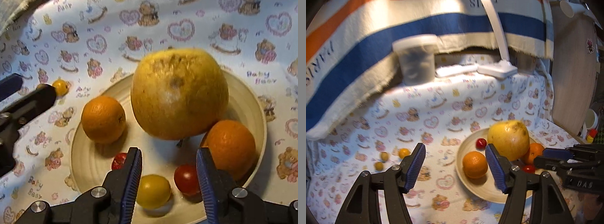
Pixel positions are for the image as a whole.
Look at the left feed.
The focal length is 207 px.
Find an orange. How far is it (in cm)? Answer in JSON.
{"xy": [103, 119], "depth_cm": 19.2}
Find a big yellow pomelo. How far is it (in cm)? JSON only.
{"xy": [179, 94], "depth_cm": 14.4}
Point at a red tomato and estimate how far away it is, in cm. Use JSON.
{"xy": [186, 179], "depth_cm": 14.8}
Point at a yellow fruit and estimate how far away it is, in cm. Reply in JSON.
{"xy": [153, 191], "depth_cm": 14.5}
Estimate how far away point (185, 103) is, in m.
0.145
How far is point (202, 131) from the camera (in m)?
0.159
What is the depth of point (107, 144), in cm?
21.6
